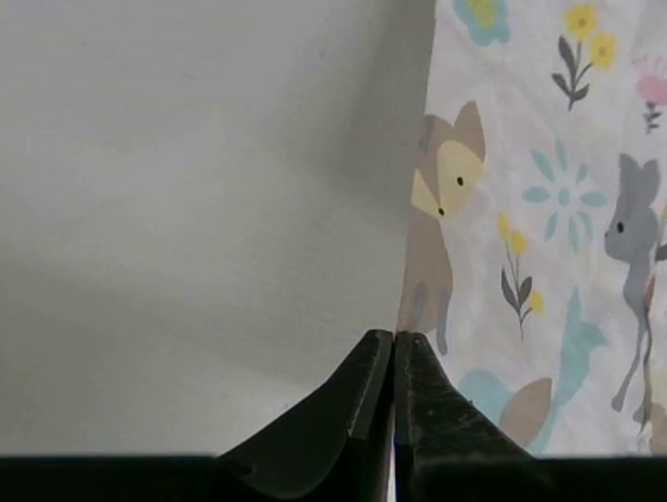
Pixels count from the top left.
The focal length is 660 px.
The direct distance between the surface at (x=63, y=269) and the surface at (x=287, y=463) works out to 195 millimetres.
The direct distance between the surface at (x=357, y=76) and the surface at (x=154, y=178) works out to 81 millimetres.
The direct distance between the surface at (x=53, y=38) and the surface at (x=132, y=289) works out to 90 millimetres.
Of the surface at (x=287, y=463) and the surface at (x=53, y=38), the one sitting further away is the surface at (x=53, y=38).
The distance from the camera to the surface at (x=174, y=154) comes out to 245 millimetres.
The estimated depth of the surface at (x=154, y=178) from the camera is 245 millimetres.
From the viewpoint of this photo, the surface at (x=357, y=76) is 244 millimetres away.
